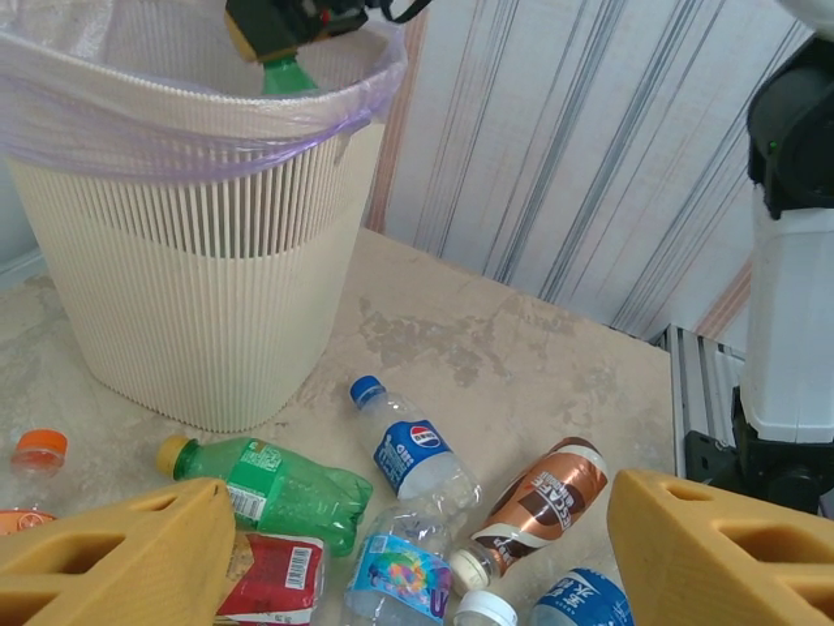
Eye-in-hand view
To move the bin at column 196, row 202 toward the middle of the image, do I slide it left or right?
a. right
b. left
a.

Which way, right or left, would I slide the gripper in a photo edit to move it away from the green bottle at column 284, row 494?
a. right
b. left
a.

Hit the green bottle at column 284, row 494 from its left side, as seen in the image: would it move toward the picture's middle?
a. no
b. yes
b.

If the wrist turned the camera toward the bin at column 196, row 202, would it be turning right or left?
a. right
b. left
b.

